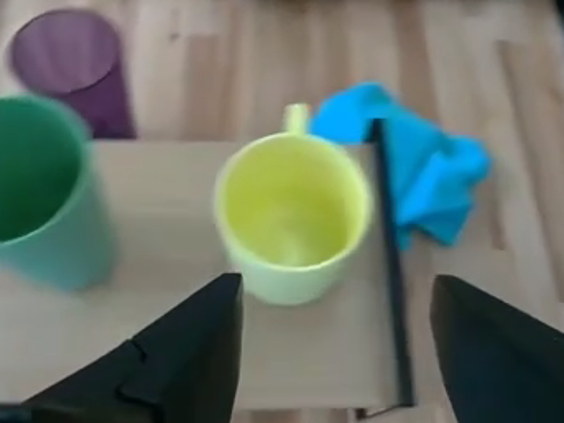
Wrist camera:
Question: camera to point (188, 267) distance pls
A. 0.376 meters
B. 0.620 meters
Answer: A.

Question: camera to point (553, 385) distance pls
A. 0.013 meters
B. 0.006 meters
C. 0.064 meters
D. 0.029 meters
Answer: C.

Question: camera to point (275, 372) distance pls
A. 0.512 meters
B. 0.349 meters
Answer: B.

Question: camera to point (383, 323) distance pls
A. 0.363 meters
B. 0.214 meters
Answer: A.

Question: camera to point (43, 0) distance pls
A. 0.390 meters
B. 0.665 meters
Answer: B.

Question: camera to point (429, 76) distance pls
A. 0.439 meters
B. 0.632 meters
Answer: B.

